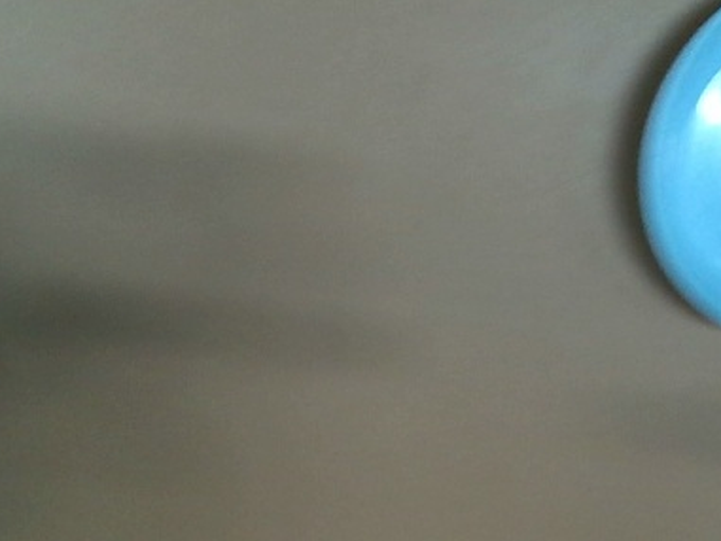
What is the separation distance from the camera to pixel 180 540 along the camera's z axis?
450mm

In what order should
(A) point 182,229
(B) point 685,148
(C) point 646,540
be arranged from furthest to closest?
(C) point 646,540
(A) point 182,229
(B) point 685,148

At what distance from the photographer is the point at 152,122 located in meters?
0.40

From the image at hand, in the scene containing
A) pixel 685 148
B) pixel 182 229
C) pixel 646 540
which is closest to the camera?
pixel 685 148

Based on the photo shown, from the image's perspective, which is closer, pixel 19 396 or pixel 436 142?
pixel 436 142

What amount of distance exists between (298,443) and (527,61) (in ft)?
0.82

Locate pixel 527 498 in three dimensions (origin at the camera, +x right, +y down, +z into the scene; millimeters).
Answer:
(101, 139, 435)

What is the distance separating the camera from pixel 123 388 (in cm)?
43.0

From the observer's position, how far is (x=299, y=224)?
1.329 ft

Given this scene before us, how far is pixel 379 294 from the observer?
0.41 m

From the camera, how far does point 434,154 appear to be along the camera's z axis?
394mm

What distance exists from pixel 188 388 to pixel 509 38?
10.37 inches

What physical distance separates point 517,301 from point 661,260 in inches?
3.15

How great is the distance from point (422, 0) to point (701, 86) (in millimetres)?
148

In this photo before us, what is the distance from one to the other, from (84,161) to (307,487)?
22.5 cm

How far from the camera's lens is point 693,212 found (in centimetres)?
38.3

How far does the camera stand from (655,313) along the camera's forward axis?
407 millimetres

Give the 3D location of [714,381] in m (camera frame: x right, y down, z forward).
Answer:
(0.207, 0.065, 0.415)

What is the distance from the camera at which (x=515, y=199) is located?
397mm

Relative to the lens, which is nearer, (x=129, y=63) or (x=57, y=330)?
(x=129, y=63)

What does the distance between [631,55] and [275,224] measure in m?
0.21

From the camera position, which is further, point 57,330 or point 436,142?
point 57,330

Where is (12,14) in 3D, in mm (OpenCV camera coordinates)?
(-178, -131, 388)
